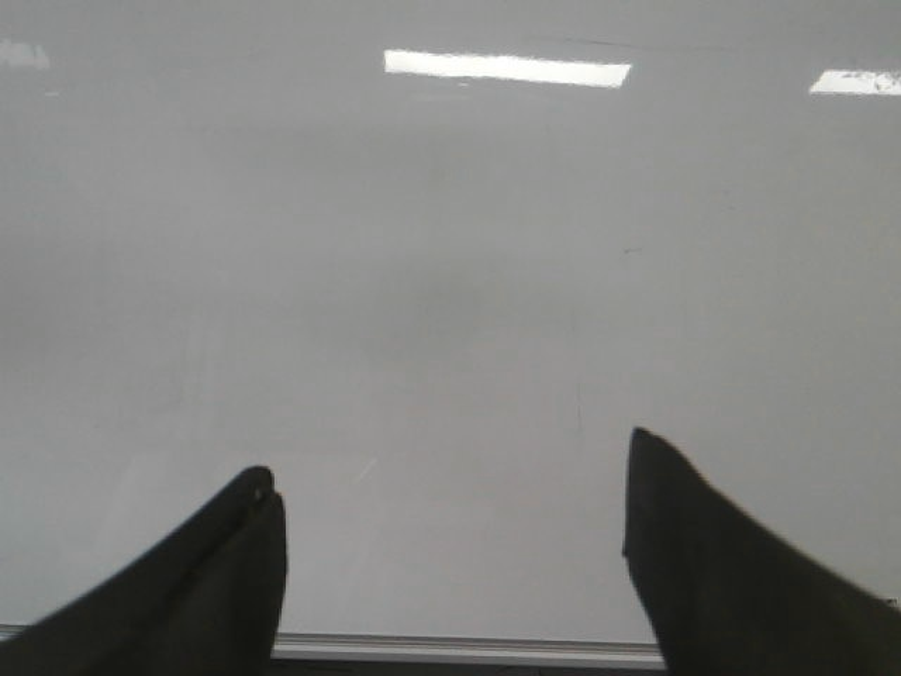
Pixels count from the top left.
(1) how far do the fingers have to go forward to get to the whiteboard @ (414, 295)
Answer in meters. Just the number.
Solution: 0.245
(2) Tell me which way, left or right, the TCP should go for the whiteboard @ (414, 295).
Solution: left
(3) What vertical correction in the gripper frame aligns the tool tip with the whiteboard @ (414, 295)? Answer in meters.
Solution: down 0.043
